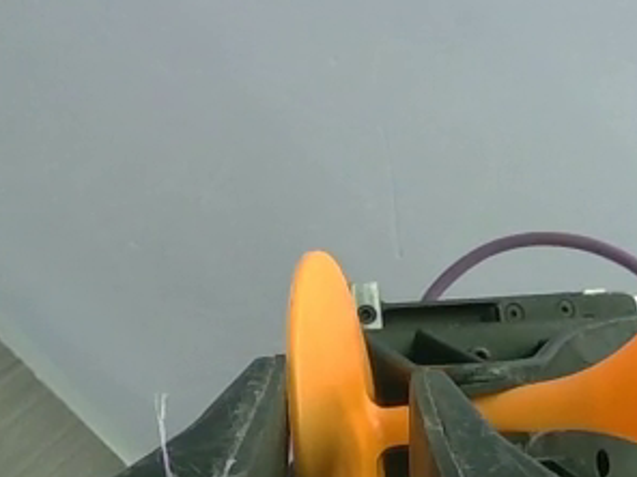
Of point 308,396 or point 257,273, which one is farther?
point 257,273

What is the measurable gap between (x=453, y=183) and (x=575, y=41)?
14.2 centimetres

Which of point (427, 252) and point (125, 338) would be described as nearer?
point (427, 252)

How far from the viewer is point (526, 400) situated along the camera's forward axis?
16.5 centimetres

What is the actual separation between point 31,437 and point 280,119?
34.1cm

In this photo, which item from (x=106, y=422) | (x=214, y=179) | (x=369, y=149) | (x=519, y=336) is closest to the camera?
(x=519, y=336)

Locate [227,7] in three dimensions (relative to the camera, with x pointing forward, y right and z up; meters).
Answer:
(0.693, -0.073, 0.185)

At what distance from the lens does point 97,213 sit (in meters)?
0.78

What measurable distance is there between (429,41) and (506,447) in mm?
586

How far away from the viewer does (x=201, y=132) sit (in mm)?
729

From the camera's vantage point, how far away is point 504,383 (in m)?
0.17

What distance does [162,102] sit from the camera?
28.81 inches

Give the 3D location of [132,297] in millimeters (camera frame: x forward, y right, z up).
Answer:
(792, -172, -56)

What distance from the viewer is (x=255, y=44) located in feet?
2.28

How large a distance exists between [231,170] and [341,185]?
0.10 m

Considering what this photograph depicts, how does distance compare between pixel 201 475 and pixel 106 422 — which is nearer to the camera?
pixel 201 475

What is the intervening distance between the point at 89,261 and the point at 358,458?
67.5 cm

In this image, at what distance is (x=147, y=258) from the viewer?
0.78 meters

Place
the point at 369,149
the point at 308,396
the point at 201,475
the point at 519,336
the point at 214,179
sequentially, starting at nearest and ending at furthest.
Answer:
the point at 201,475, the point at 308,396, the point at 519,336, the point at 369,149, the point at 214,179

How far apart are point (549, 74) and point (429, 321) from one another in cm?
42.8

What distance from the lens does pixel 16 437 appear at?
0.70 meters

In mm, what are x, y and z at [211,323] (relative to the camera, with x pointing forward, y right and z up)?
(778, -97, -79)

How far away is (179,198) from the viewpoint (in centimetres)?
75.2
